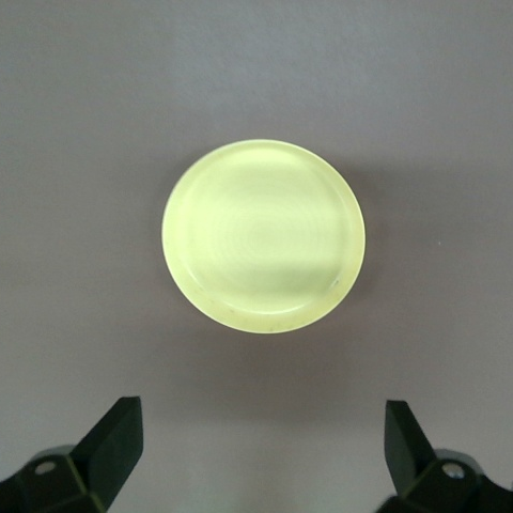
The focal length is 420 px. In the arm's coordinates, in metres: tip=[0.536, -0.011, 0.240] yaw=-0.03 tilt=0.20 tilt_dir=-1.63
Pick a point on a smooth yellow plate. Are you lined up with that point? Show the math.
Smooth yellow plate: at (262, 236)
Spot straight below the gripper: (281, 240)
Error right in the picture ~ -0.018 m
Error up in the picture ~ 0.003 m
Picture right, in the arm's axes = (cos(yaw), sin(yaw)) = (cos(-0.03), sin(-0.03)) = (1.000, -0.030)
Picture up, in the arm's axes = (-sin(yaw), cos(yaw)) = (0.030, 1.000)
Move = error right * picture right + error up * picture up = -0.018 * (1.000, -0.030) + 0.003 * (0.030, 1.000) = (-0.018, 0.004) m
New position = tip + move = (0.536, -0.011) + (-0.018, 0.004) = (0.518, -0.007) m
Length of the move = sqrt((-0.018)**2 + 0.004**2) = 0.018 m
Lined up (within 0.02 m)? 0.018 < 0.02, so yes
